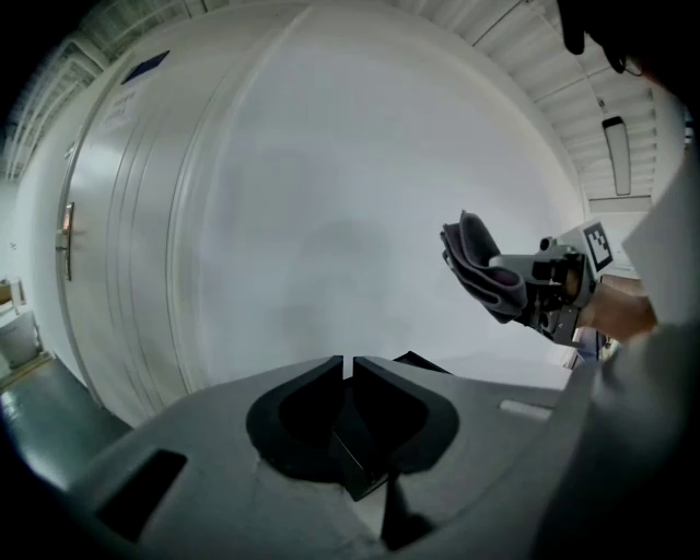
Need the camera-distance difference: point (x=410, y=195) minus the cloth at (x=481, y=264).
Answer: Approx. 20.6cm
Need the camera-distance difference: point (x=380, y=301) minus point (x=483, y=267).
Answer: Approx. 24.5cm
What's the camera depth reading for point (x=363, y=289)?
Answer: Approx. 37.4cm
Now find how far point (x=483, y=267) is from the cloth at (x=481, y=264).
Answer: Approx. 0.6cm
